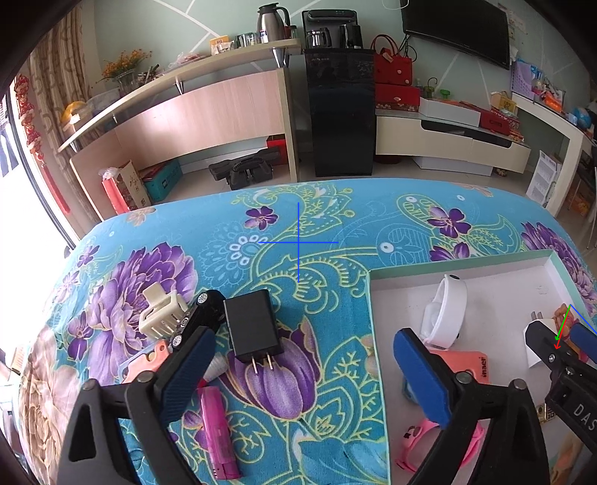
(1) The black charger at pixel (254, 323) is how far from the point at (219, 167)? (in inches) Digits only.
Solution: 46.3
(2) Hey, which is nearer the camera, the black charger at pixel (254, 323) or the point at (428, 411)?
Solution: point at (428, 411)
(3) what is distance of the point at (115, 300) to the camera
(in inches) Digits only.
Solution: 8.8
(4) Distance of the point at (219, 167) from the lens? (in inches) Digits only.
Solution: 43.8
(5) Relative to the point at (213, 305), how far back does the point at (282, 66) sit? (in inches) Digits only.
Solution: 16.5
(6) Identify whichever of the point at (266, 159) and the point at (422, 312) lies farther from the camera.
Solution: point at (266, 159)
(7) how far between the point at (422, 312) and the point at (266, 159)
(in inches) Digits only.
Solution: 45.0
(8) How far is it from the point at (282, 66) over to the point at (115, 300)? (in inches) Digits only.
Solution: 34.4
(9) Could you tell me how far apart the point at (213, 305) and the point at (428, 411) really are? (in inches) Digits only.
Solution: 6.9
